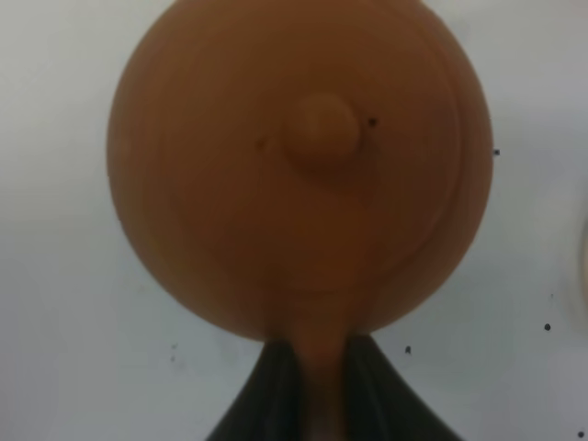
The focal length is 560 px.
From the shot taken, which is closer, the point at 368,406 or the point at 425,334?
the point at 368,406

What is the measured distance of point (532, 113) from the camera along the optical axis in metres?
0.254

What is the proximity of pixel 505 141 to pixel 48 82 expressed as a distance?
20.7 centimetres

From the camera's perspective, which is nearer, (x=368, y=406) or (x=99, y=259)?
(x=368, y=406)

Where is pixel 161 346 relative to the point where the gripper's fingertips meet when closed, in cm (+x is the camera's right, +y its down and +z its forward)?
(-6.3, 2.7, 13.4)

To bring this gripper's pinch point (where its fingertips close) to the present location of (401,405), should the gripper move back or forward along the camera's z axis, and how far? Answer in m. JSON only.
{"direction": "back", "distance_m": 0.033}

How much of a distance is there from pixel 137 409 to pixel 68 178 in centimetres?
10.9

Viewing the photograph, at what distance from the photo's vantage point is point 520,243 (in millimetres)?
259

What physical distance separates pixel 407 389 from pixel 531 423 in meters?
0.212

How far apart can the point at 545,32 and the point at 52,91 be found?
22.0cm

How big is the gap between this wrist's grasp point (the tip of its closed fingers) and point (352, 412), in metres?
0.020

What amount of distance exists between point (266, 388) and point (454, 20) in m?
0.205

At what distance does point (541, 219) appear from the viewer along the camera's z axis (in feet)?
0.846

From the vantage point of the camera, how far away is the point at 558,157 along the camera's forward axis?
256 mm

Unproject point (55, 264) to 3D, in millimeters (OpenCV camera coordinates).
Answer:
(-107, 19, 252)

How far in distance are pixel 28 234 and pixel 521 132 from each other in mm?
226

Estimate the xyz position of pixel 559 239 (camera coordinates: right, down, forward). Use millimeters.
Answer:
(121, 8, 259)

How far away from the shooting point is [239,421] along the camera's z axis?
85mm

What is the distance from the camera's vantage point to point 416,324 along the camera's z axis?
0.261 meters

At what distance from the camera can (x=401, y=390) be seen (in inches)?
3.65

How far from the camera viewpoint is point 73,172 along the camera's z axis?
0.828 feet

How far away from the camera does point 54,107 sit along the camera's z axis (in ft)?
0.827

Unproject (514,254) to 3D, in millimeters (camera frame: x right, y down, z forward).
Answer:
(100, 15, 259)

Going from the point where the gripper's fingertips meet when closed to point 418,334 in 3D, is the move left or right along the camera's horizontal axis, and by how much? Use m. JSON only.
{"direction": "right", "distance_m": 0.054}
